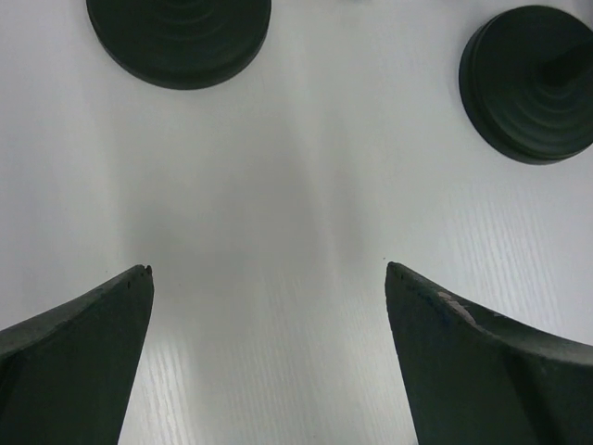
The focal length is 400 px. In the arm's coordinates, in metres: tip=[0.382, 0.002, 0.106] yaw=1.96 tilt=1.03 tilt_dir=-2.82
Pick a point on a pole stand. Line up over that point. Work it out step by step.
Pole stand: pixel (540, 120)
Spot straight below the gripper: (252, 277)
Offset right in the image ≈ 0.191 m
Offset up in the image ≈ 0.102 m
Image right, in the arm's axes = (cos(yaw), sin(yaw)) = (cos(1.96), sin(1.96)) = (-0.379, 0.925)
Image up, in the arm's axes = (-sin(yaw), cos(yaw)) = (-0.925, -0.379)
Move = offset right · image right + offset up · image up = 0.191 · (-0.379, 0.925) + 0.102 · (-0.925, -0.379) = (-0.167, 0.138) m
New position = tip + move = (0.382, 0.002) + (-0.167, 0.138) = (0.215, 0.140) m
Length of the move = √((-0.167)² + 0.138²) = 0.217 m
Lined up before the move (within 0.02 m)? 0.217 ≥ 0.02, so no
